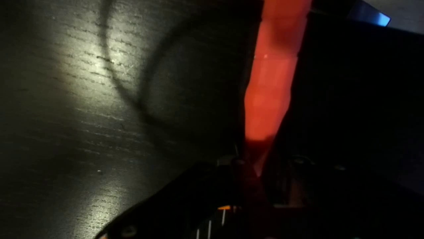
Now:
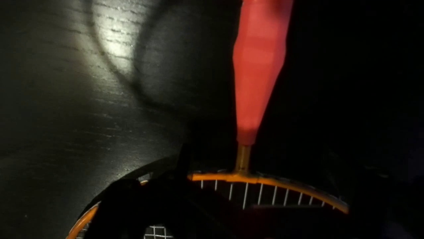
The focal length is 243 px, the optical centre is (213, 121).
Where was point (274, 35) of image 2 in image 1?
moved
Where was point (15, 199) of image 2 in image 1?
out of view
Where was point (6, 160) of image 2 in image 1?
out of view
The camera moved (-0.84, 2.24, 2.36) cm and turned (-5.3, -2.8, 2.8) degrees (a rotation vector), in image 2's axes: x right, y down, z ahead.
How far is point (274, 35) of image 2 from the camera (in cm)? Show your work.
Same point in image 1: it moved, so can't triangulate
Estimated depth ≈ 11.4 cm
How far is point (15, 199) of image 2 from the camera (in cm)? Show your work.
Same point in image 1: out of view, so can't triangulate
Estimated depth ≈ 19.5 cm
